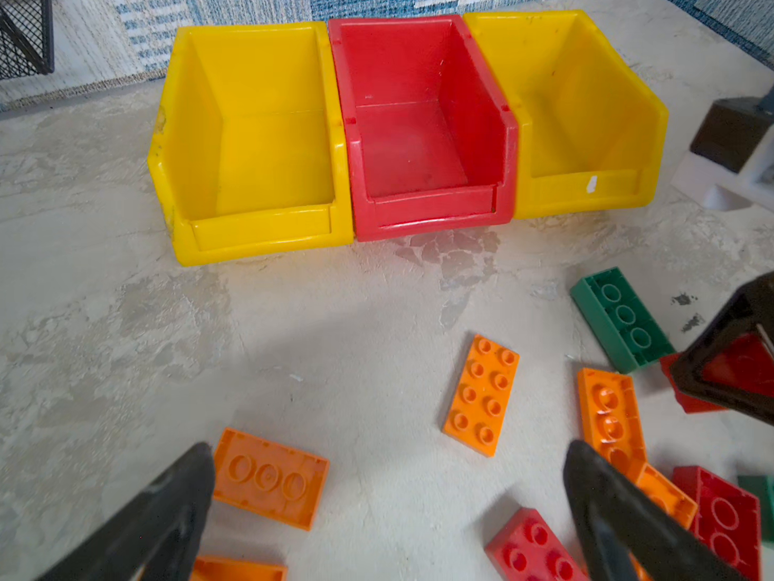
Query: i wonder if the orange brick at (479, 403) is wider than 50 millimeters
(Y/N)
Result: N
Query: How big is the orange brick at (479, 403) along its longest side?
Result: It's 63 millimeters long.
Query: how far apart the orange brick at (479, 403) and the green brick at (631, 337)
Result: Straight line: 111 millimeters.
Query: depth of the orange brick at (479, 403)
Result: It's about 222 millimeters away.
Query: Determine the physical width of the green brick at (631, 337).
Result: Maybe 39 millimeters.
